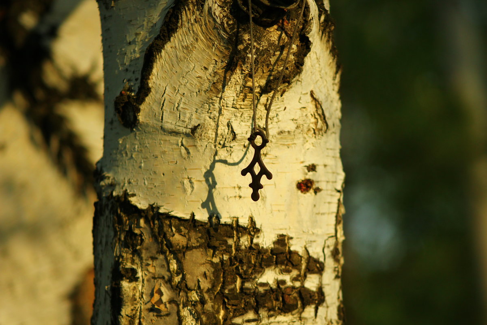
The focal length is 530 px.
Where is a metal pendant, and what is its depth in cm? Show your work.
Pixel: (258, 161)
Opposite edges: (255, 200), (258, 129)
Span in pixels = √((258 − 255)² + (200 − 129)²) = 71 px
True span ≈ 5.5 cm
Depth = focal length × true span / span in pixels = 530 × 5.5 / 71 = 41.1 cm
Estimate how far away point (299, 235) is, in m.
0.43
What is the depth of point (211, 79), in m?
0.40
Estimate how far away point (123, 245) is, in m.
0.42
